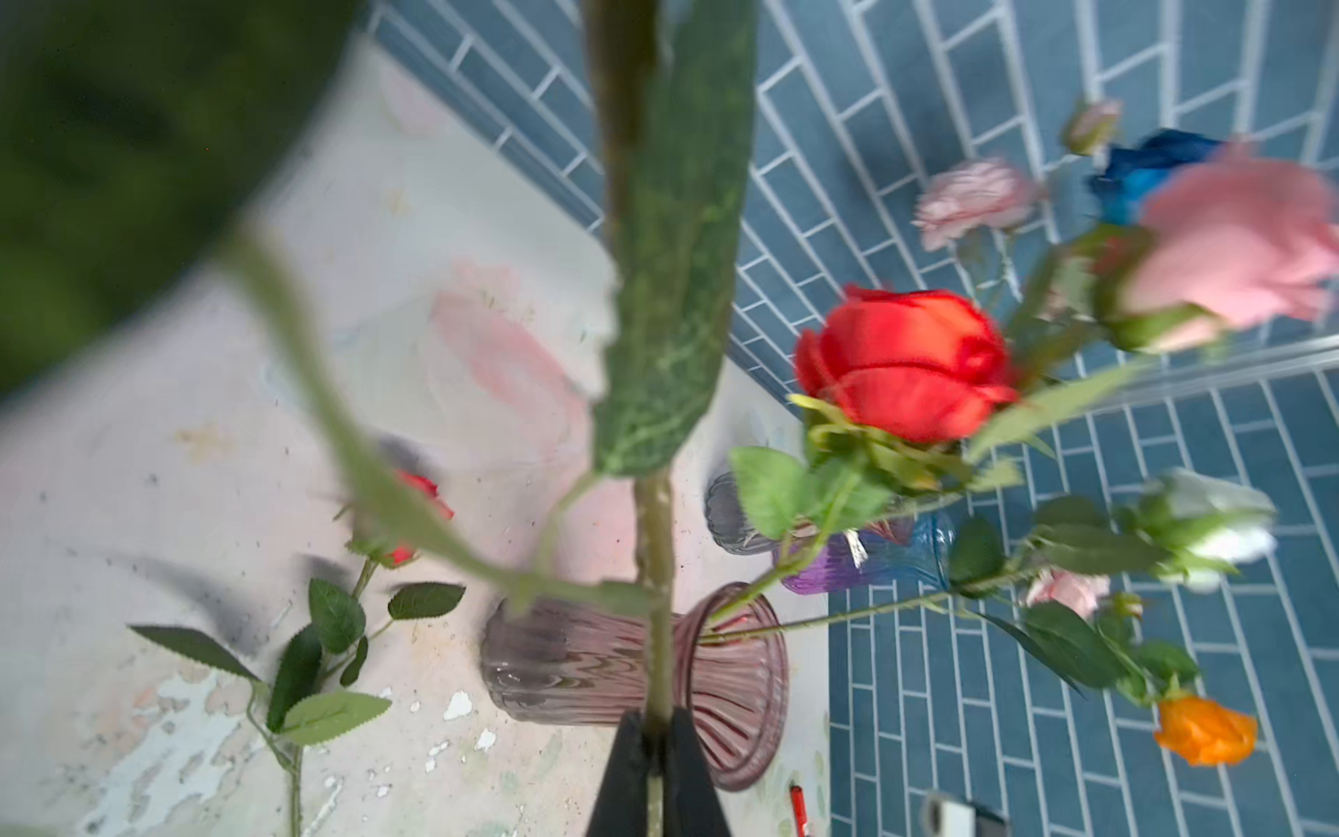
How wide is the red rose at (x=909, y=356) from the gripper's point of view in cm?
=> I'd say 5.3 cm.
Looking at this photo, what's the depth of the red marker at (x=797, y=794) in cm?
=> It's about 64.7 cm away.
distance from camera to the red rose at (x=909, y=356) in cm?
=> I'd say 17.2 cm.
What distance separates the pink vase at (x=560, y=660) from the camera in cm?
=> 31.7 cm or so.
